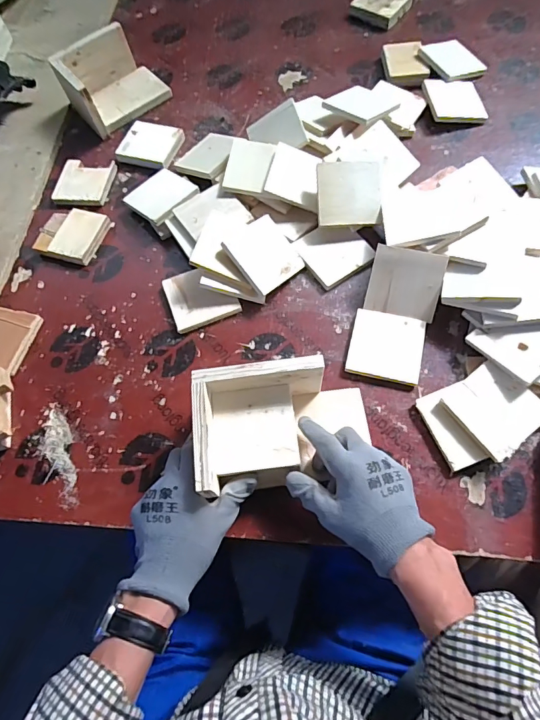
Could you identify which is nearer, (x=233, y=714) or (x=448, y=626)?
(x=233, y=714)

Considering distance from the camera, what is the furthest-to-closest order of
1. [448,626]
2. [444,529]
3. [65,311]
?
1. [65,311]
2. [444,529]
3. [448,626]

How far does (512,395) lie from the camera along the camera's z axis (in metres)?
0.499

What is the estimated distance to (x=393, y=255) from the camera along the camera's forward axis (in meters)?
0.555

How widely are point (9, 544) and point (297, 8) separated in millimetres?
1469

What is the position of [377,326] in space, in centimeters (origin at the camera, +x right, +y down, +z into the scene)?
(14.0, -4.4, 56.2)

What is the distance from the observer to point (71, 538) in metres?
1.271

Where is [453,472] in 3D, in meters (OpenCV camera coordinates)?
(0.208, 0.128, 0.491)

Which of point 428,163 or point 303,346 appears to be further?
point 428,163

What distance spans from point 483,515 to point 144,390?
42.4 cm

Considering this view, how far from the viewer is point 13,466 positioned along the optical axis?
0.523 metres

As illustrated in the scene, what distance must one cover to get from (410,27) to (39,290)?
0.807 metres

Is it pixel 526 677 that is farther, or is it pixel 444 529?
pixel 444 529

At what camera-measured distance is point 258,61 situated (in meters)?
0.798

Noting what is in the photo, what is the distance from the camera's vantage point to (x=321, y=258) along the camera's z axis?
61.0cm

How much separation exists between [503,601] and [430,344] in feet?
0.987

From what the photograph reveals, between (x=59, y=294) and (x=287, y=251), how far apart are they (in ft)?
1.106

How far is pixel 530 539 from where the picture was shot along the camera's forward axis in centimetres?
46.3

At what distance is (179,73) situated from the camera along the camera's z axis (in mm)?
810

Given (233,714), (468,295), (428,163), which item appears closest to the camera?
(233,714)

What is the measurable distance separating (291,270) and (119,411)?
293mm

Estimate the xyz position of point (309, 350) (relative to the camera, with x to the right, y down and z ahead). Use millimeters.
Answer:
(51, -13, 567)

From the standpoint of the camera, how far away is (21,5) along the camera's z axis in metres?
0.926
